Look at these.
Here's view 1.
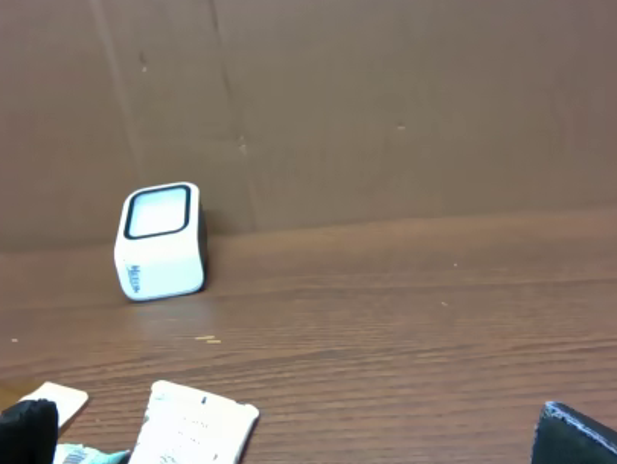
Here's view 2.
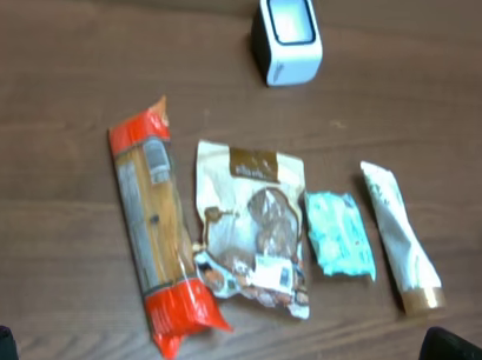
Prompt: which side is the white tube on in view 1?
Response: left

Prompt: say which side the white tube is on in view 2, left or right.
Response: right

